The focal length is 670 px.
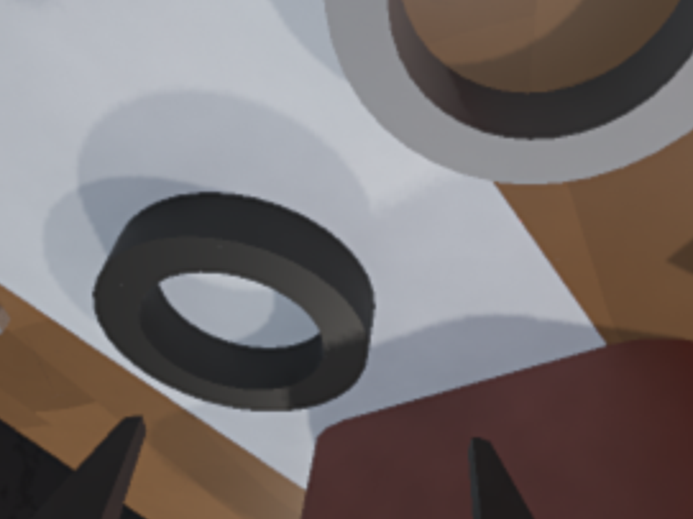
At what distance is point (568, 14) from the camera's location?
0.611 feet

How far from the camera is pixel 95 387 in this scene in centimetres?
36.8

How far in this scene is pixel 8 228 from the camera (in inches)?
11.16

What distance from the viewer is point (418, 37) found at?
19.6 cm

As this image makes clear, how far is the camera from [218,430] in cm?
38.3

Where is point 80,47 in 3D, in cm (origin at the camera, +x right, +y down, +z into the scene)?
(-8.3, -6.6, 21.7)

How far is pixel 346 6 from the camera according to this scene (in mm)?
169

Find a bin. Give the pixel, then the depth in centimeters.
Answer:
[591, 481], 24.6 centimeters

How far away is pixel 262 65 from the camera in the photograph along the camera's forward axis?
0.211 metres

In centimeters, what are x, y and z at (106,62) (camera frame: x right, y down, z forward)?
(-7.6, -6.2, 21.9)

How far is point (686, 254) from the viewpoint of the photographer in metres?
0.240
